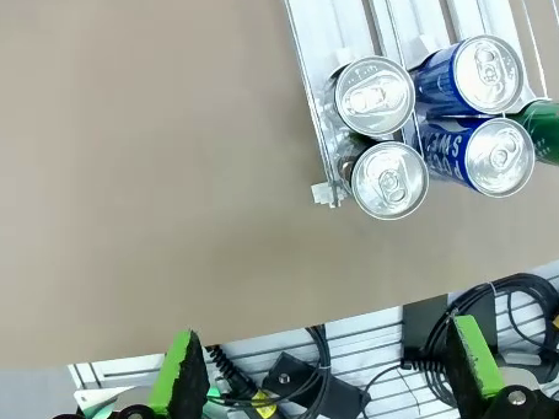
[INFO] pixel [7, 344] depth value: 458 mm
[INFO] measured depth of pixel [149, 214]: 422 mm
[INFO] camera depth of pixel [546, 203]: 411 mm
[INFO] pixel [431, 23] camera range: 371 mm
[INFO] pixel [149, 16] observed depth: 384 mm
